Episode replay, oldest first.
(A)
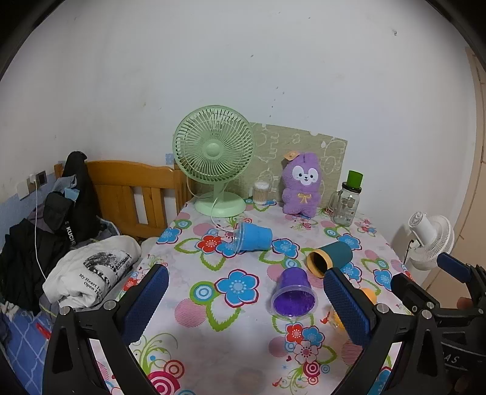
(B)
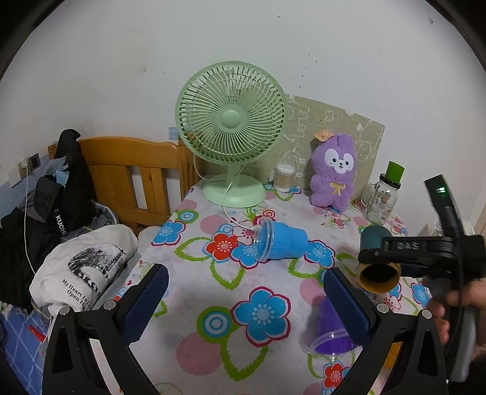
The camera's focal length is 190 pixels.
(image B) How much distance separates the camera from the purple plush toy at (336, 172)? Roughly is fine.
Roughly 18 inches.
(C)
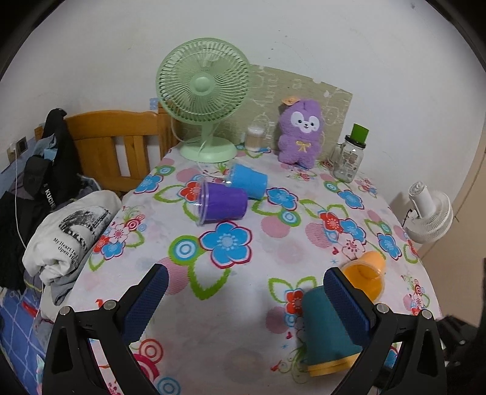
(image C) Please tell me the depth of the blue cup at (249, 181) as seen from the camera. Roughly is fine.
It's roughly 14 inches from the lens.
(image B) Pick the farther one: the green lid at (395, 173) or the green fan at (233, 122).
I'd go with the green lid.
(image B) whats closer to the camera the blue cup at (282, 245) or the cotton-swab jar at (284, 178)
Going with the blue cup.
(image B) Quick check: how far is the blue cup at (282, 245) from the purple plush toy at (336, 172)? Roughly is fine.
Roughly 11 inches in a straight line.
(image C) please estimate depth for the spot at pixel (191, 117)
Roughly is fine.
The camera is 15 inches from the spot at pixel (191, 117).
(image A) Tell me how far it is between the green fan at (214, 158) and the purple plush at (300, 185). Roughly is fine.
~12 inches
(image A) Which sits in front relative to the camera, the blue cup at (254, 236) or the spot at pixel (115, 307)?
The spot at pixel (115, 307), it seems.
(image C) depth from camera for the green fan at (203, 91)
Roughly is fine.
Roughly 13 inches.
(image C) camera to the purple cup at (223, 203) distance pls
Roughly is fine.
The purple cup at (223, 203) sits about 11 inches away.
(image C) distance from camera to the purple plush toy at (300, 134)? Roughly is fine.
Somewhere near 20 inches.
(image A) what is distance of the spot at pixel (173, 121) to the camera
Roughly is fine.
It's 24 inches away.
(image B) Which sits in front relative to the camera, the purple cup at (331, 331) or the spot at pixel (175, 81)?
Going with the purple cup at (331, 331).
